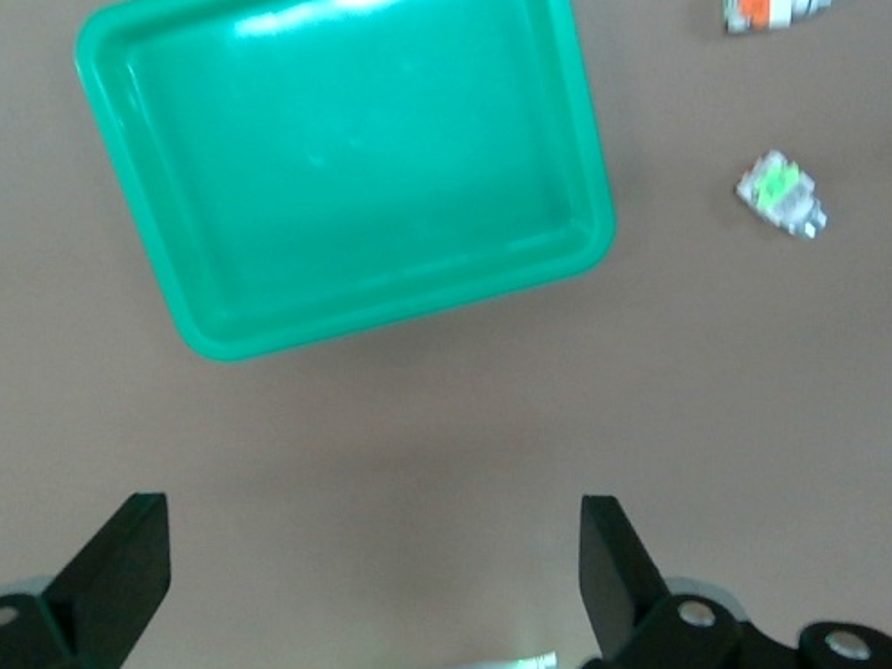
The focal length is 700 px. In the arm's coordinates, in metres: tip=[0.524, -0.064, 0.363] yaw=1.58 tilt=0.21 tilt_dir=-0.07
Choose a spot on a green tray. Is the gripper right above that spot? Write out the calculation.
Green tray: pixel (346, 121)
Going straight down, the gripper lands at: (415, 185)
Offset right in the picture ~ -0.049 m
Offset up in the picture ~ 0.047 m
Picture right, in the arm's axes = (cos(yaw), sin(yaw)) = (cos(1.58), sin(1.58)) = (-0.009, 1.000)
Picture up, in the arm's axes = (-sin(yaw), cos(yaw)) = (-1.000, -0.009)
Move = offset right * picture right + offset up * picture up = -0.049 * (-0.009, 1.000) + 0.047 * (-1.000, -0.009) = (-0.047, -0.049) m
New position = tip + move = (0.524, -0.064) + (-0.047, -0.049) = (0.477, -0.113) m
Distance to move = sqrt((-0.047)**2 + (-0.049)**2) = 0.068 m
Lined up (within 0.02 m)? 0.068 >= 0.02, so no
